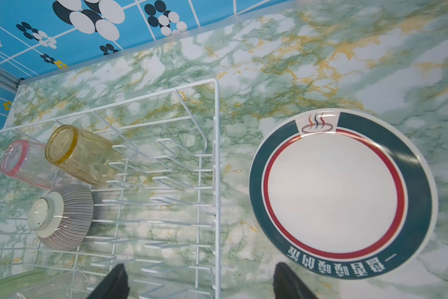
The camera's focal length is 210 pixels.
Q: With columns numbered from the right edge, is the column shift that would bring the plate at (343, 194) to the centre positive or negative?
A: Positive
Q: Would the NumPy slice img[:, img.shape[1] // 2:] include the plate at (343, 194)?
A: Yes
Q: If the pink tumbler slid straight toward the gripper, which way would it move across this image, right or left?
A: Right
